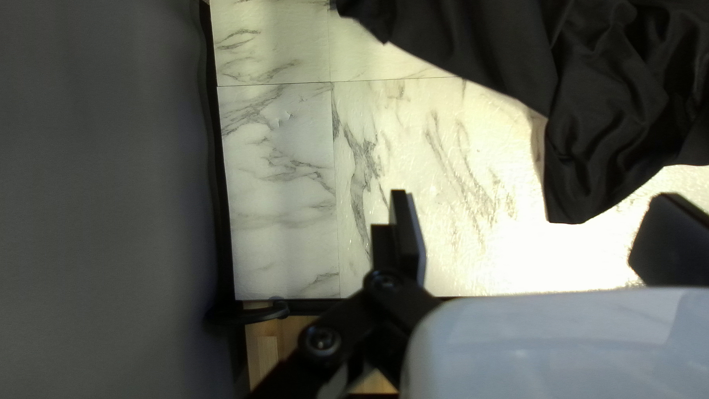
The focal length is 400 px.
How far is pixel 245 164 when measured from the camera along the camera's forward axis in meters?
0.57

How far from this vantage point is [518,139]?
54.5cm

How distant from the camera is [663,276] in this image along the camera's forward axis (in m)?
0.13

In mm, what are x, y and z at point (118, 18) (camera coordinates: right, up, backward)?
(-231, 187, -394)

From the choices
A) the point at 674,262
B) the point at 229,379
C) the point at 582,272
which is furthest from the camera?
the point at 229,379

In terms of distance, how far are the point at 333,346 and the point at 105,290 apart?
35.4 centimetres

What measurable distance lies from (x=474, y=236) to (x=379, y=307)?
1.627 feet

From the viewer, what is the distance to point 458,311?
0.08 meters

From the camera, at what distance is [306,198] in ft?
1.88

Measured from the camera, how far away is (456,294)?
588mm

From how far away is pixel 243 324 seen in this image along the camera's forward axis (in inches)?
22.43

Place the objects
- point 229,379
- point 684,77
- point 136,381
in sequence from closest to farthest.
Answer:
point 136,381
point 684,77
point 229,379

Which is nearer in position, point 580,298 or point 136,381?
point 580,298

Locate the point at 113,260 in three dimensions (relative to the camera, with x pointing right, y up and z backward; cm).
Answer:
(-22.7, -4.6, -37.9)

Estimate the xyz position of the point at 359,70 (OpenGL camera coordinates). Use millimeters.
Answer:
(3, 186, -538)

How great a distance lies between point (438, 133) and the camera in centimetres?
54.9

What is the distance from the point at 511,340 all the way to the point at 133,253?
0.42 m

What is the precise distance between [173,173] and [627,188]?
22.47 inches

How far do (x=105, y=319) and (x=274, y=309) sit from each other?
246 millimetres

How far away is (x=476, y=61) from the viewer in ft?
1.71

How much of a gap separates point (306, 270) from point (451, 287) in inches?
8.30

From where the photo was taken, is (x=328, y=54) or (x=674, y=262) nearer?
(x=674, y=262)

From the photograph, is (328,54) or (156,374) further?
(328,54)
